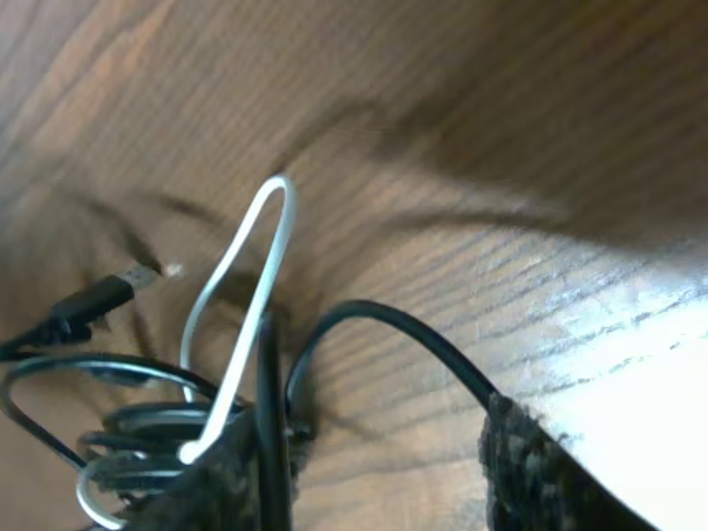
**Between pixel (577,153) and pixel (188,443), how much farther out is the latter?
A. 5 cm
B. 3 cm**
A

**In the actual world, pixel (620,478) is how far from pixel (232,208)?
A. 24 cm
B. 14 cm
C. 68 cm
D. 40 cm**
B

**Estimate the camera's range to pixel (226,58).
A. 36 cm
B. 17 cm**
B

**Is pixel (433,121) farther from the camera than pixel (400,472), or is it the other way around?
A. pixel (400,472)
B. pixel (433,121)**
A

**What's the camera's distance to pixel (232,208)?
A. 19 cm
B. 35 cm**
A

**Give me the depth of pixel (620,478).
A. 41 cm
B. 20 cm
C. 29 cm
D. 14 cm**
D

